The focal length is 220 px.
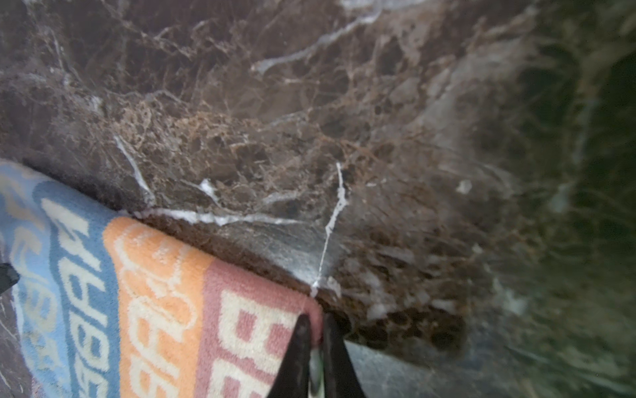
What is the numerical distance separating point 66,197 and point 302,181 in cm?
14.3

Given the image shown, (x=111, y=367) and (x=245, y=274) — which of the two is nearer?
(x=245, y=274)

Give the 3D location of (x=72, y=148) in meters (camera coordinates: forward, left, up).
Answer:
(0.135, 0.148, 0.029)

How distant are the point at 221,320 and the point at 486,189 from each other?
11.7 cm

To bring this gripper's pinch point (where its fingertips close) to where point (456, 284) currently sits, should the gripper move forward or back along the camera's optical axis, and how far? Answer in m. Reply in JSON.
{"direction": "back", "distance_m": 0.018}

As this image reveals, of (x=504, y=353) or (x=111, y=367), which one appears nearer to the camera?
(x=504, y=353)

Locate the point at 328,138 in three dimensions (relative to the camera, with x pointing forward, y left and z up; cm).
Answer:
(8.2, -0.5, 2.1)

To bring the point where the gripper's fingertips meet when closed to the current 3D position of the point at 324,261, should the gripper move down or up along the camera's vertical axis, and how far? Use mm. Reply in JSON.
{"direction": "up", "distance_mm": 26}

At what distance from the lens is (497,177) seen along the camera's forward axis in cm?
6.7

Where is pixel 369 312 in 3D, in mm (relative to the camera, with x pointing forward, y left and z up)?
(89, -21, -42)

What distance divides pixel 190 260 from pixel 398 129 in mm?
103

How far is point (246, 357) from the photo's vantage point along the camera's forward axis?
0.105 meters

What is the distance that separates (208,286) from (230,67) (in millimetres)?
88

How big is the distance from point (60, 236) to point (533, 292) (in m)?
0.236

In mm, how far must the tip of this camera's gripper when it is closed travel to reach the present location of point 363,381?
32

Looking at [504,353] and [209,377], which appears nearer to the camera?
[504,353]

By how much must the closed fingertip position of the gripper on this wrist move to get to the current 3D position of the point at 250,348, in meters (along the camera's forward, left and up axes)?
(0.009, 0.030, -0.014)

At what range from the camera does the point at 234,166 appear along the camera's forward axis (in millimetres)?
98

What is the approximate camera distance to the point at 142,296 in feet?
0.398

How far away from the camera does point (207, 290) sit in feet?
0.335

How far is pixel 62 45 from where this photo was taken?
4.73 inches

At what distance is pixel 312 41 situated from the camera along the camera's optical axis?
0.077 metres

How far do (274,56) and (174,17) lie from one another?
0.051 meters

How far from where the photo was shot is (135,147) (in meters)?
0.116

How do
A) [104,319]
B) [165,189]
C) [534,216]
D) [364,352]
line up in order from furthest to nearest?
1. [104,319]
2. [165,189]
3. [364,352]
4. [534,216]

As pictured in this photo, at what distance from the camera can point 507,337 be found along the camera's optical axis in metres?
0.074

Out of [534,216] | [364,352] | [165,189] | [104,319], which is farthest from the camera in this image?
[104,319]
